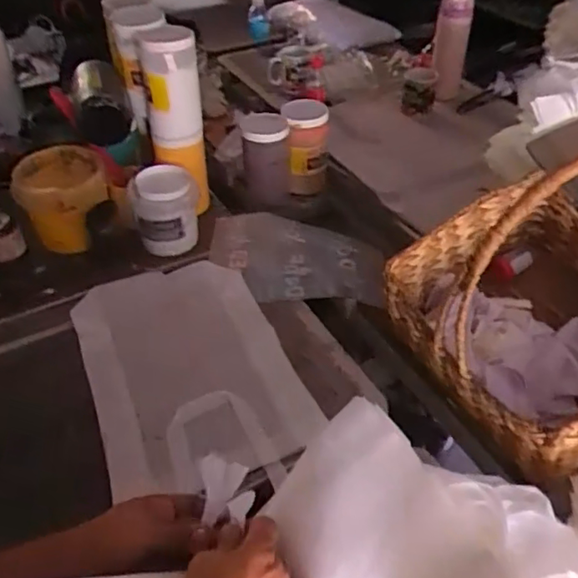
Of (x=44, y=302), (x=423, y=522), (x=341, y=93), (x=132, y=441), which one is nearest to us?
(x=423, y=522)

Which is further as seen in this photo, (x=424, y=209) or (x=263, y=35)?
(x=263, y=35)

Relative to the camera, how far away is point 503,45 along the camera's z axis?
2481mm

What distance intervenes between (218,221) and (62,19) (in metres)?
1.41

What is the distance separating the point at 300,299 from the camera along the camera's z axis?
1.00 metres

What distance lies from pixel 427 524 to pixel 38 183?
842mm

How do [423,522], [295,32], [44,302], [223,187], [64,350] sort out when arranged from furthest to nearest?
[295,32] > [223,187] > [44,302] > [64,350] > [423,522]

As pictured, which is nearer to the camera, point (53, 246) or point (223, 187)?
point (53, 246)

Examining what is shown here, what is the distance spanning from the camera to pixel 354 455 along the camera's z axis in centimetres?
49.6

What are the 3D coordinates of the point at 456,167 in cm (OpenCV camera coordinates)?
(36.5, -26.5, 128.0)

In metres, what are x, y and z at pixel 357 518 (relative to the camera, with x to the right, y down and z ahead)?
(0.055, 0.186, 0.477)

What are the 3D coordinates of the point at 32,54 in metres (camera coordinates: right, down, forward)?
(-0.751, -0.687, 1.723)

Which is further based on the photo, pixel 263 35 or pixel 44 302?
pixel 263 35

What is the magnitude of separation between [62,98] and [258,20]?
86.7cm

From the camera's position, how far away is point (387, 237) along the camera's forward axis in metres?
1.22

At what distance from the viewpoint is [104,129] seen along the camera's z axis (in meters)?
1.03

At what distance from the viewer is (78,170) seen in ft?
3.65

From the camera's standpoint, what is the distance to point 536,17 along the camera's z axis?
7.279 ft

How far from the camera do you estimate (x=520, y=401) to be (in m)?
0.84

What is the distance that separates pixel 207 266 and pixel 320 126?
0.36m

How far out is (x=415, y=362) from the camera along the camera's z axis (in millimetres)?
896

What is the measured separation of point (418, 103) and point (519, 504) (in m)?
1.13

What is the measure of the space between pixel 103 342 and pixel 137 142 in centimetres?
46.2
